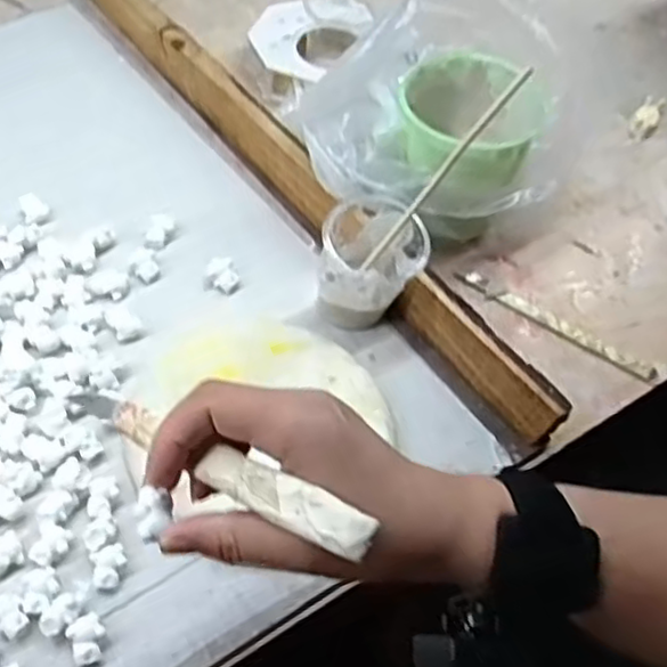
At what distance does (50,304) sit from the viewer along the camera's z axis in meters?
0.492

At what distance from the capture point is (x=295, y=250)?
574mm

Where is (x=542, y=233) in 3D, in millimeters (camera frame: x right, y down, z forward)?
(148, -75, 641)

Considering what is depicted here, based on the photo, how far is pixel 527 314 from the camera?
58.5cm

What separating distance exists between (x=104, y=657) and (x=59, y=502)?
91 mm

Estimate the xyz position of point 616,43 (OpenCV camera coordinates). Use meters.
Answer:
(0.249, -0.272, 0.813)

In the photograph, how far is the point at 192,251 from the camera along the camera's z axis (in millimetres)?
556

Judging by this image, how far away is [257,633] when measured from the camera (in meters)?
0.404

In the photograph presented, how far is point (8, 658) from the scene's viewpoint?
363 mm

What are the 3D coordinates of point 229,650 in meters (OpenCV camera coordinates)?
(-0.060, 0.175, 0.395)

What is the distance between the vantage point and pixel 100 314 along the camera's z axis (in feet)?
1.626

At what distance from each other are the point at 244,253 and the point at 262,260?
0.049 feet

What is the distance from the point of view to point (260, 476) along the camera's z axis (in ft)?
0.932

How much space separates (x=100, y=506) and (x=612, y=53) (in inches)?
25.86

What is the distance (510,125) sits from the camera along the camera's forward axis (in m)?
0.608
